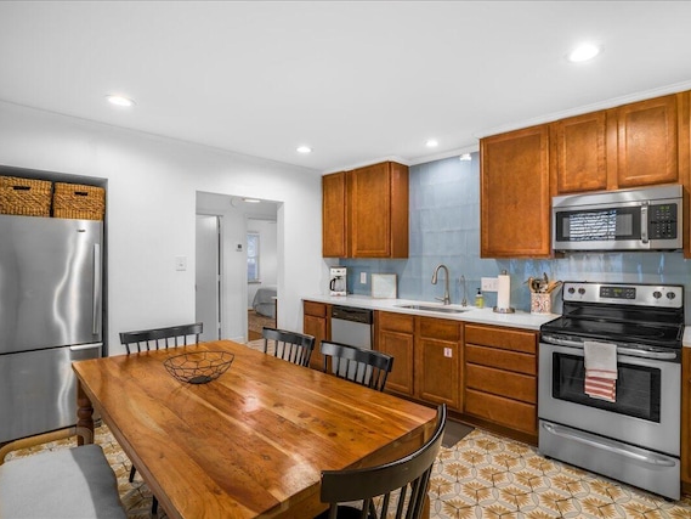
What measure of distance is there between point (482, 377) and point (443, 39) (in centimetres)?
231

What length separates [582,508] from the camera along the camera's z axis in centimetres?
201

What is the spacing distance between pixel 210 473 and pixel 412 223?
3.45m

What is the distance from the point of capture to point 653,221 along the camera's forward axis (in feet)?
7.72

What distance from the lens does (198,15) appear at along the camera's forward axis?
176 centimetres

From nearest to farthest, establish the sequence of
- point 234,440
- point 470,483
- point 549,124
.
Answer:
1. point 234,440
2. point 470,483
3. point 549,124

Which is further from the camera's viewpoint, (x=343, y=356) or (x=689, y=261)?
(x=689, y=261)

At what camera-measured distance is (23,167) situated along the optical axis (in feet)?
9.27

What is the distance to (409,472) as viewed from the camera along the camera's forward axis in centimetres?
96

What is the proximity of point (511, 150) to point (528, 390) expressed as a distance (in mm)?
1839

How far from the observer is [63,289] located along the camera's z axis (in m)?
2.94

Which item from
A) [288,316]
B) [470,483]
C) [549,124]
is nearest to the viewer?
[470,483]

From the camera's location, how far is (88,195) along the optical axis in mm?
3087

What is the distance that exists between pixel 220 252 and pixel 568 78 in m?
4.65

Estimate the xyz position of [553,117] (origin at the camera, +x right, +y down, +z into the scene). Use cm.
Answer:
(153, -105, 278)

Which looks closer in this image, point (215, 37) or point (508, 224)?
point (215, 37)

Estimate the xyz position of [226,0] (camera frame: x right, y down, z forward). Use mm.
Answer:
(-500, -1094, 1660)

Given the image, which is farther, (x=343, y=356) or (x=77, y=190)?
(x=77, y=190)

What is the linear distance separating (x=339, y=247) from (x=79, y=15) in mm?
3155

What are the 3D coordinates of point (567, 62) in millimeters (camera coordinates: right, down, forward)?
(1219, -1078, 2062)

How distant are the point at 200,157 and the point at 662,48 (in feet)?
11.5

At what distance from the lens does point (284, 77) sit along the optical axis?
2.33 metres

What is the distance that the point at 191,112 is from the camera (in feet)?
9.51
